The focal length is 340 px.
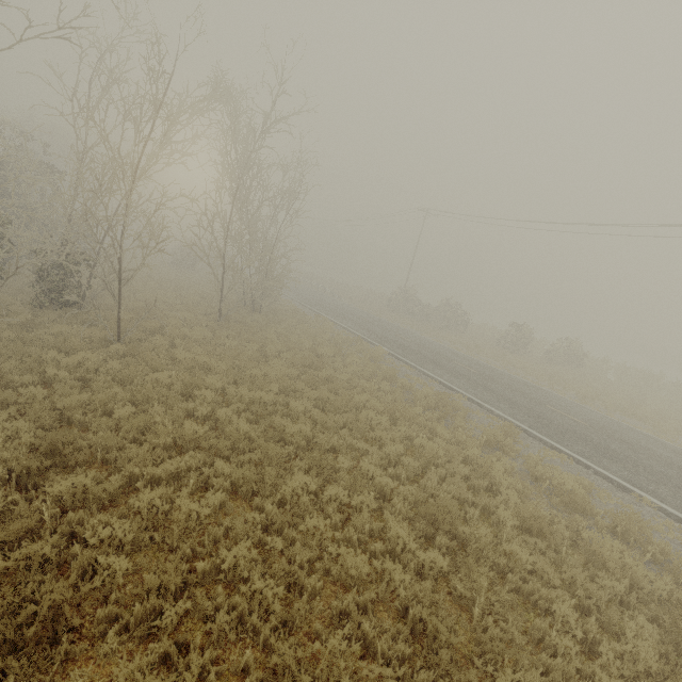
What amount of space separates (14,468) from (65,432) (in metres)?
0.92

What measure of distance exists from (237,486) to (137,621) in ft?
8.61

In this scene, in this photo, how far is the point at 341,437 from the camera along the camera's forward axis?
951cm

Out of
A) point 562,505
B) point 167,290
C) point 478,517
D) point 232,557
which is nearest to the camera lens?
point 232,557

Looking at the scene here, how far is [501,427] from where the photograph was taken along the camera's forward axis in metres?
11.6

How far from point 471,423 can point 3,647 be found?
1203 centimetres

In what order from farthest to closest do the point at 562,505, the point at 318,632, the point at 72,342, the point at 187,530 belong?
the point at 72,342, the point at 562,505, the point at 187,530, the point at 318,632

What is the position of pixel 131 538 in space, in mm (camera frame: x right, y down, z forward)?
(-3039, 2869, 4949)

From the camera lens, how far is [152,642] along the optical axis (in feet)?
13.4

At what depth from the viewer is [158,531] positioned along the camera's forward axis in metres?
5.59

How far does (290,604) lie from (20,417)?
6.73 meters

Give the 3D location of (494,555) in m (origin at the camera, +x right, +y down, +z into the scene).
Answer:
(2.76, 3.85, 6.11)

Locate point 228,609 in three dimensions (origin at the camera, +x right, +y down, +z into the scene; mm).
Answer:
(-1477, 3521, 4480)

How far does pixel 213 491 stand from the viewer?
6383mm

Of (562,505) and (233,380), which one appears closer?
(562,505)

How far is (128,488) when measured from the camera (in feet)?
20.7

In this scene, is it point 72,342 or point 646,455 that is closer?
point 72,342

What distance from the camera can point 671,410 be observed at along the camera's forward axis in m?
20.5

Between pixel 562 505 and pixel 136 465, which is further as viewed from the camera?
pixel 562 505

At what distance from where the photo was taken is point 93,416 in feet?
26.0

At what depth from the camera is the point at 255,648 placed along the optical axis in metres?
4.27
